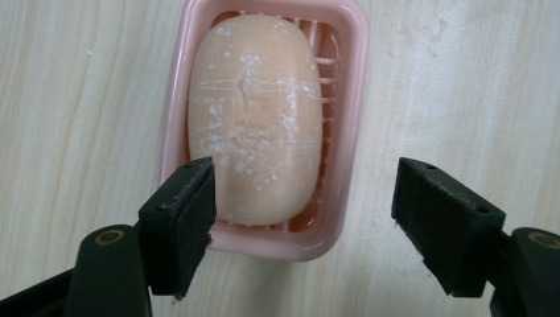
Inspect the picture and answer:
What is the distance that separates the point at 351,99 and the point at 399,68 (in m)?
0.048

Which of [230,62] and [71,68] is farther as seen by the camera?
[71,68]

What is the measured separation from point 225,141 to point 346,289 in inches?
4.25

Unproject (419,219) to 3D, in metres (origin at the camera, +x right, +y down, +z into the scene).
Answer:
(0.042, 0.018, 0.086)

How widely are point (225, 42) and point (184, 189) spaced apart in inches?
2.76

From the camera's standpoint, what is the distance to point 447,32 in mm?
155

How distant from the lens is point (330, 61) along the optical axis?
140 millimetres

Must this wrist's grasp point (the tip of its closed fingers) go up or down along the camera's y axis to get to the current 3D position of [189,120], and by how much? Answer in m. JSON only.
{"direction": "up", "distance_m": 0.023}

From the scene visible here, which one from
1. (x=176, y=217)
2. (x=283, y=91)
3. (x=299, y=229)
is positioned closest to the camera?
(x=176, y=217)

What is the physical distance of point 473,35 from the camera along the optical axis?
6.11 inches

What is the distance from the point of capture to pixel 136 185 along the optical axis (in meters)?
0.159

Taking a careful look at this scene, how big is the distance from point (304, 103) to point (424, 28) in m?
0.094

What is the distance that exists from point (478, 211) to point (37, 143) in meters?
0.206

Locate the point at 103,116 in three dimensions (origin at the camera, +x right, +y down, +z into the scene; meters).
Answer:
(-0.098, -0.023, 0.159)

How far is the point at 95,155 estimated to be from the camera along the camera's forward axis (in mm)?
159

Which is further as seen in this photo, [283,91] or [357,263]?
[357,263]

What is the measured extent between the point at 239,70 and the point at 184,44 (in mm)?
37

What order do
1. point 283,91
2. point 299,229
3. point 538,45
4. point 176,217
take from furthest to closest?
point 538,45 > point 299,229 > point 283,91 > point 176,217

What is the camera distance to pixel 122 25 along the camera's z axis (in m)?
0.158

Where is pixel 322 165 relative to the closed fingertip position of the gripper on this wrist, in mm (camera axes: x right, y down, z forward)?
(11, -4, 23)

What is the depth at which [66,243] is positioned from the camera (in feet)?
0.525

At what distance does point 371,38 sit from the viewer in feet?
0.512

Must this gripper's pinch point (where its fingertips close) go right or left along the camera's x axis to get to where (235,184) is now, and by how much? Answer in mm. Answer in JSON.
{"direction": "left", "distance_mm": 27}

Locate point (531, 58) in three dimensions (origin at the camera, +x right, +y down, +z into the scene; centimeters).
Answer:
(13.7, -5.4, 15.5)

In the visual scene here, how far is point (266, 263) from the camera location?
0.159 meters

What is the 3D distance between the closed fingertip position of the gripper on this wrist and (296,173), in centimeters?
0.4
